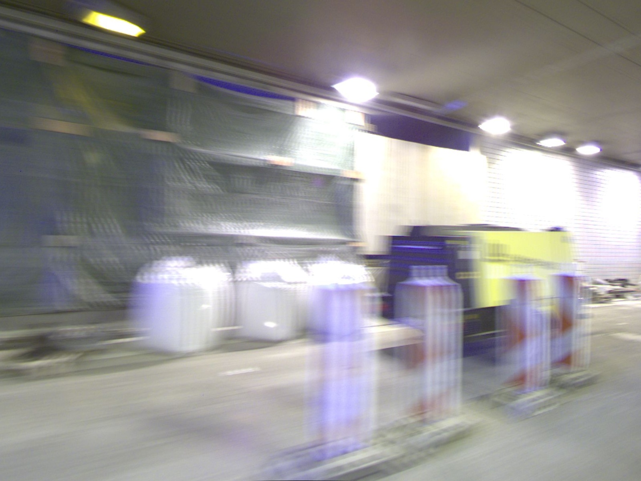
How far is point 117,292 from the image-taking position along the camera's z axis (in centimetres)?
584

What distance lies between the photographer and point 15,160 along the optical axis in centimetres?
527

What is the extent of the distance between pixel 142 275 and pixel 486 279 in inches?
196

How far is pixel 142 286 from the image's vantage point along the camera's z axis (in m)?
5.03

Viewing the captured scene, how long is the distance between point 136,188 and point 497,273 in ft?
17.4

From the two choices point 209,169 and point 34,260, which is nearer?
point 34,260

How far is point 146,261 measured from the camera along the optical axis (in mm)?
6082

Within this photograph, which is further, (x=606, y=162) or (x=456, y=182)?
(x=606, y=162)

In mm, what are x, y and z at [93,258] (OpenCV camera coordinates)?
(-3373, 252, 5706)

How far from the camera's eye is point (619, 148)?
42.4 feet

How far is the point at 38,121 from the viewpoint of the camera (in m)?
5.36

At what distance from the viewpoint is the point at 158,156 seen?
6.23 meters

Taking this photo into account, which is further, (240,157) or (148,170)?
(240,157)

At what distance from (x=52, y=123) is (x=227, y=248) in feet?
10.2

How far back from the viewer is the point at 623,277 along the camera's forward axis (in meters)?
13.3

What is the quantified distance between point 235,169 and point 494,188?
7427mm

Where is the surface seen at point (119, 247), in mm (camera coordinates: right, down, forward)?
(-3104, 102, 5945)

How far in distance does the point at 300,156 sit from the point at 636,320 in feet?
24.4

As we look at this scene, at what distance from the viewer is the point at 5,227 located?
204 inches

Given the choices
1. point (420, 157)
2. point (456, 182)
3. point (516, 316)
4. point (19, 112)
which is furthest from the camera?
point (456, 182)

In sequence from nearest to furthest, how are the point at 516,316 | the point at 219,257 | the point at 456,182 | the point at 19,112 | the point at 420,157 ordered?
the point at 516,316 < the point at 19,112 < the point at 219,257 < the point at 420,157 < the point at 456,182

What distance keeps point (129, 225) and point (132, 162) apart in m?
0.96

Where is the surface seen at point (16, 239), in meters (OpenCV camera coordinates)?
(-4.15, -0.01, 5.21)
